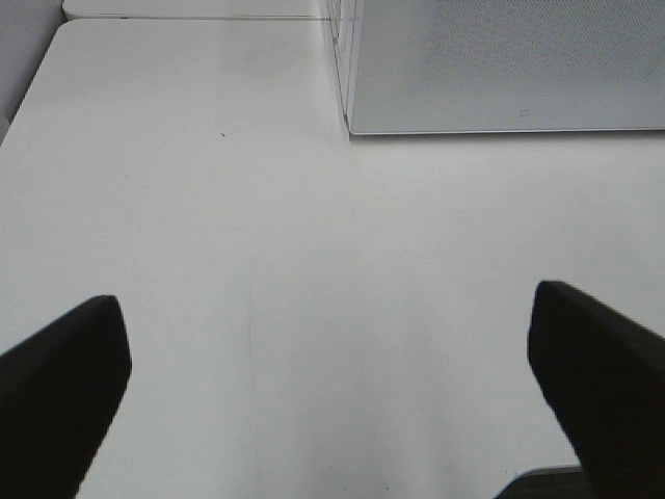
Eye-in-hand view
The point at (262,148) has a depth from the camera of 0.534 m.
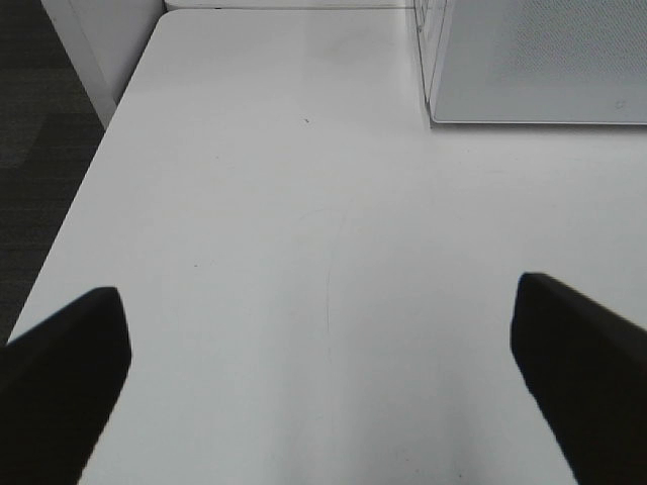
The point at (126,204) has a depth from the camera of 0.482 m.
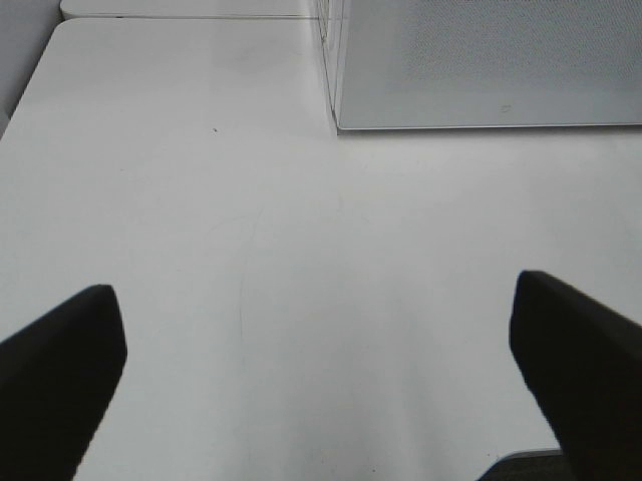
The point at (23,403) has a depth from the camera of 0.083 m.
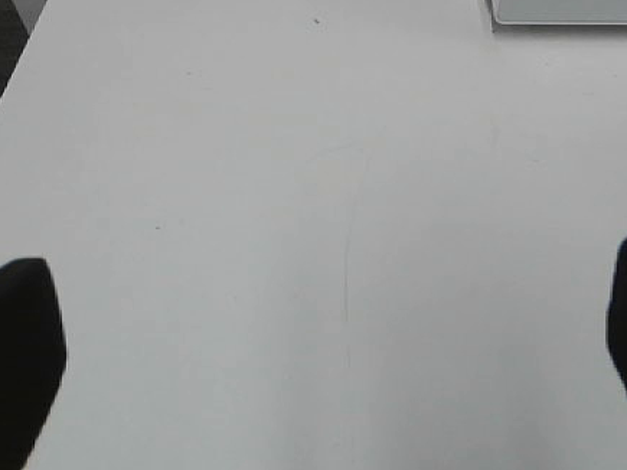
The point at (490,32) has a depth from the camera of 0.517 m.
